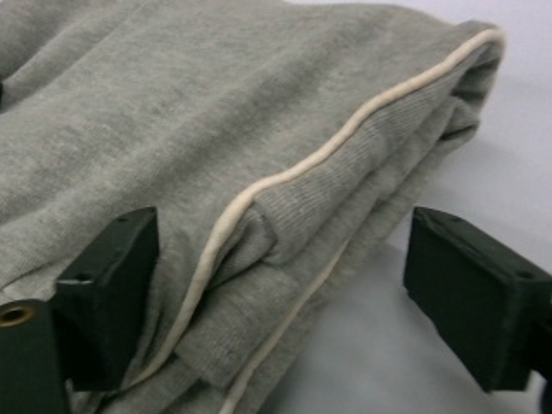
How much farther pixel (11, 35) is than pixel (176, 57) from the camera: 0.8 inches.
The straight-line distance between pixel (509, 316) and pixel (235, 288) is 2.1 inches.
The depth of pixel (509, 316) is 2.6 inches.
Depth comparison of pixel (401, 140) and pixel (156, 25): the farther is pixel (156, 25).
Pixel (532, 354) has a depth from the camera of 2.6 inches.
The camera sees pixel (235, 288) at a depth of 3.3 inches.
